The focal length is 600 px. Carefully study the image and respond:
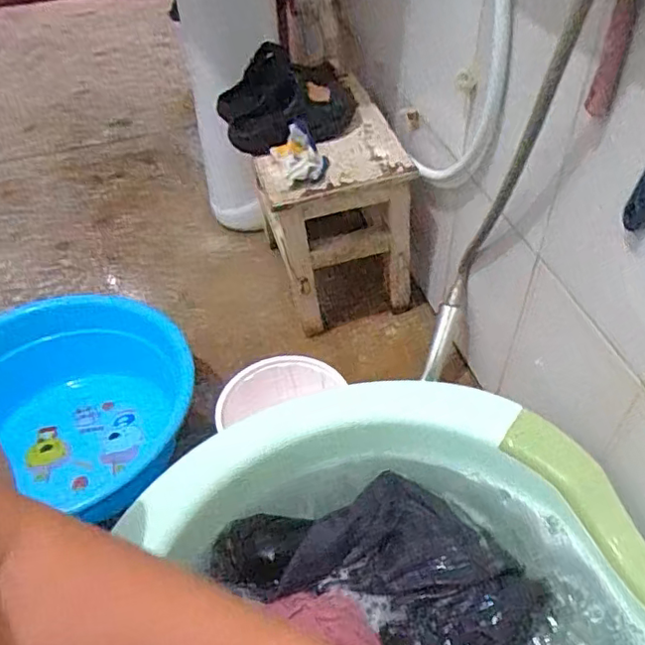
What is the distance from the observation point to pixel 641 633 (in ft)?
1.572

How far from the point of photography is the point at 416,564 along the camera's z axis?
20.95 inches

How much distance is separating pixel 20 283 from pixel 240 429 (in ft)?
2.531

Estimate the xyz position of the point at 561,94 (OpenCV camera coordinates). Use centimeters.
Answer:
(20.9, -19.7, 52.6)

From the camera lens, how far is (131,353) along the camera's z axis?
3.137ft

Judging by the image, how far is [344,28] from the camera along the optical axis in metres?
1.199

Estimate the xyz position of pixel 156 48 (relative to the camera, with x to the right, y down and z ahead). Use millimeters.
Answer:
(-468, -777, 1833)

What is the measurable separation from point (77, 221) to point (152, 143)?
0.981ft

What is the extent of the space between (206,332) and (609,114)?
2.403 ft

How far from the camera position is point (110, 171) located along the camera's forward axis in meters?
1.432

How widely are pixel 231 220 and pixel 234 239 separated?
0.141ft

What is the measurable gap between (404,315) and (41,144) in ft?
3.513

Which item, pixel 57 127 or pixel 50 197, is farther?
pixel 57 127

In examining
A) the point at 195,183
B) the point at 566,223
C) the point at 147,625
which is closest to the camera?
the point at 147,625

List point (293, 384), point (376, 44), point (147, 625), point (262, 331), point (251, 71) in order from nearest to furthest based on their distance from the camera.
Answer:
point (147, 625) < point (293, 384) < point (251, 71) < point (262, 331) < point (376, 44)

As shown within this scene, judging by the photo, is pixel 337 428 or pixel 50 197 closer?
pixel 337 428

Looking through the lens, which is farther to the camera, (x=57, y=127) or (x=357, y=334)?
(x=57, y=127)

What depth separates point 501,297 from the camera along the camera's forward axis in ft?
2.577

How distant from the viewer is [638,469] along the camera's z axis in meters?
0.565

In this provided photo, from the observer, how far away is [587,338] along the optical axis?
0.625 m

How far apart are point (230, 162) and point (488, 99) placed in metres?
0.800

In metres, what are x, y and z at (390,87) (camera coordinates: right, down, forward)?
(0.111, -0.372, 0.986)

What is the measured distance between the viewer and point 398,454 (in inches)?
24.91
